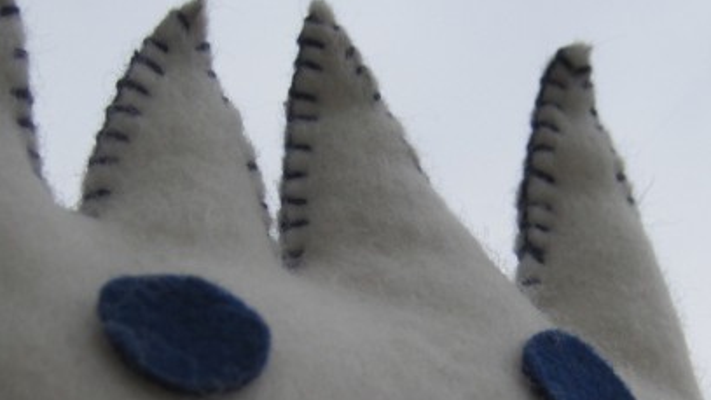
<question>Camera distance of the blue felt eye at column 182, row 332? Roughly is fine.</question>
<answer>about 12in</answer>
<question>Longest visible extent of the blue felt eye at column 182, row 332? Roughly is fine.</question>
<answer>about 1in</answer>
